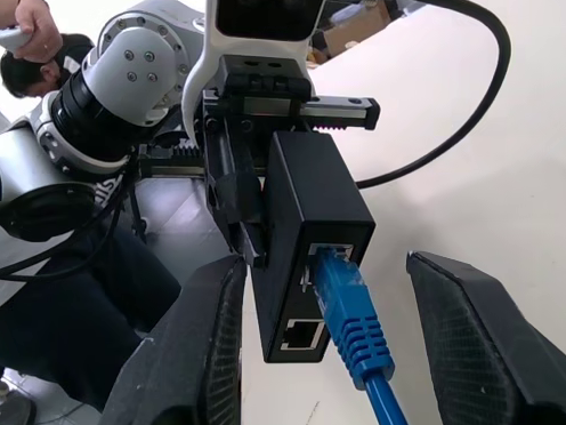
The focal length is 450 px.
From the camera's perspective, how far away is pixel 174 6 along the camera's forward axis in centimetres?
25.9

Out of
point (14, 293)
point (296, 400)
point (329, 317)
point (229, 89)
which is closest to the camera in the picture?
point (329, 317)

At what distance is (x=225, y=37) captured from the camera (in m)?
0.167

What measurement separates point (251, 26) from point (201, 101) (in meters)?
0.040

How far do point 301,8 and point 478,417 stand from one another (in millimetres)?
142

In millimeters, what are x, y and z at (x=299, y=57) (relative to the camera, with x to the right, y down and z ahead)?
(7, -61, 180)

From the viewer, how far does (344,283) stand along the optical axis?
0.111m

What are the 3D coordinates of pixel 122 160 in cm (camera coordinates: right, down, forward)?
(-10.5, -3.4, 29.7)

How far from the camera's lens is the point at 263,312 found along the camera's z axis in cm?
14.7

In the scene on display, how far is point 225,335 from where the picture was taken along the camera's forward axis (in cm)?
6.9

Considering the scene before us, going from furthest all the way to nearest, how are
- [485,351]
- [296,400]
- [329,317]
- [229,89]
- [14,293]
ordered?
[14,293] → [296,400] → [229,89] → [329,317] → [485,351]

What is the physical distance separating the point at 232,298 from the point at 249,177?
0.075 meters

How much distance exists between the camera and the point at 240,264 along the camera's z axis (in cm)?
8.8

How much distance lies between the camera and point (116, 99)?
10.11 inches

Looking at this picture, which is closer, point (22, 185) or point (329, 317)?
point (329, 317)

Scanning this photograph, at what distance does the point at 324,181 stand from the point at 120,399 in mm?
85

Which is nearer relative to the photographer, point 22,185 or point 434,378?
point 434,378

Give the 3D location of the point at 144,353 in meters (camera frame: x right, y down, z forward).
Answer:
(-0.020, 0.021, 0.065)

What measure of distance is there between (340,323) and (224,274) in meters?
0.037

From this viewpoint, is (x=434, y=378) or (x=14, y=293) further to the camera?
(x=14, y=293)

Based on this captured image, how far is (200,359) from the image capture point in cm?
6.1

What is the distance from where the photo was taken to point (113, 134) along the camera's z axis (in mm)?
276
